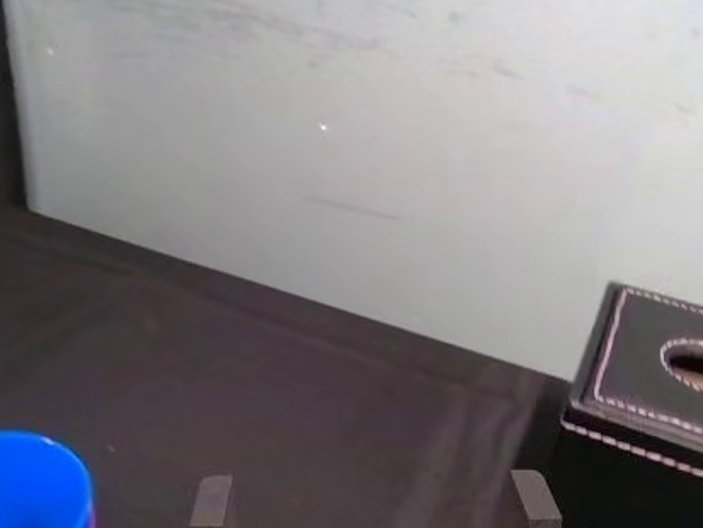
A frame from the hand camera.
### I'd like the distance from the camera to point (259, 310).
19.1 inches

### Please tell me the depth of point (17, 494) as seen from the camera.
8.1 inches

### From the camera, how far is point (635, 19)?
24.1 inches

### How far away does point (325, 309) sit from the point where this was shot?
19.6 inches

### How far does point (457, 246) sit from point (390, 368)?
13.7 inches

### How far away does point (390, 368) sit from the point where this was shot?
17.3 inches

